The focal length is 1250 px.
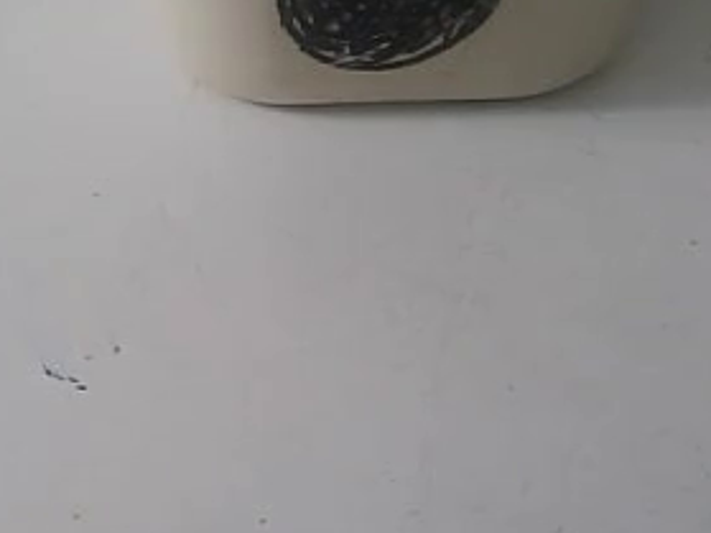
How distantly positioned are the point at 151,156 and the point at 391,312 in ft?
0.329

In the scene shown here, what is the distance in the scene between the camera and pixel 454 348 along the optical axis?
1.073ft

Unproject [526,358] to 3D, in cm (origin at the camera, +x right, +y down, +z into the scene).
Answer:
(4.3, 2.3, 32.5)

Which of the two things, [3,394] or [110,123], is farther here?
[110,123]

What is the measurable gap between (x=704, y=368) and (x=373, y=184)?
0.360 feet

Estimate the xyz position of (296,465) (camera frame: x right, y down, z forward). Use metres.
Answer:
(-0.014, 0.047, 0.293)

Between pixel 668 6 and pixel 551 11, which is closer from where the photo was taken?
pixel 551 11

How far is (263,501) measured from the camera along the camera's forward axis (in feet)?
0.932

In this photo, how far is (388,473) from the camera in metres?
0.293

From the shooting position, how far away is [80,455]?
0.292m

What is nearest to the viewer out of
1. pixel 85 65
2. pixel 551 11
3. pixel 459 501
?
pixel 459 501

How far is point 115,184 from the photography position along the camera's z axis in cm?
37.5

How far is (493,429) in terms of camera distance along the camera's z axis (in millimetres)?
305

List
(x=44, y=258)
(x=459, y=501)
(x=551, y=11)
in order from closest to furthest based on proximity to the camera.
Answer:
1. (x=459, y=501)
2. (x=44, y=258)
3. (x=551, y=11)

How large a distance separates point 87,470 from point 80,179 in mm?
118

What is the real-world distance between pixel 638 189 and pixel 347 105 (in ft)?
0.310

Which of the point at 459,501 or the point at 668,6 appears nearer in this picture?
the point at 459,501

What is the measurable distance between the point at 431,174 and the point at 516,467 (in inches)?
4.60

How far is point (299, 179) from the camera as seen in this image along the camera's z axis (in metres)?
0.381

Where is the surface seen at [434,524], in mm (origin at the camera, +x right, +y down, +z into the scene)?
(17, 57, 282)

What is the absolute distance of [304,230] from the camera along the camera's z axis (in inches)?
14.28

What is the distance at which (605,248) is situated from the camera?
1.183 feet

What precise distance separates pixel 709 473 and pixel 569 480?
0.032 meters
